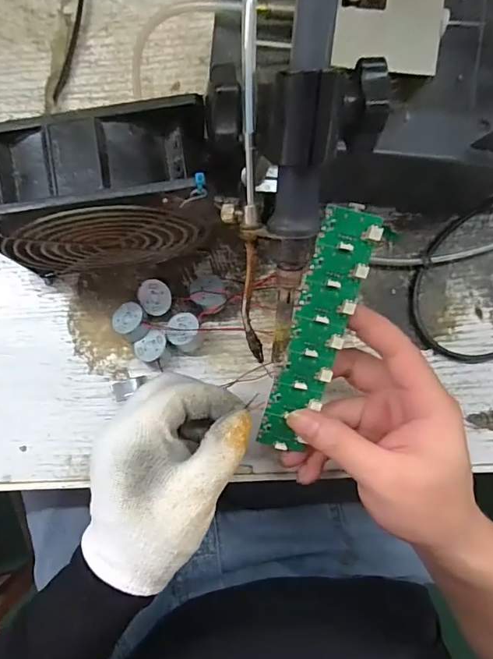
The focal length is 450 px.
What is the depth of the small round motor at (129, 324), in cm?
31.1
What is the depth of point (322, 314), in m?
0.248
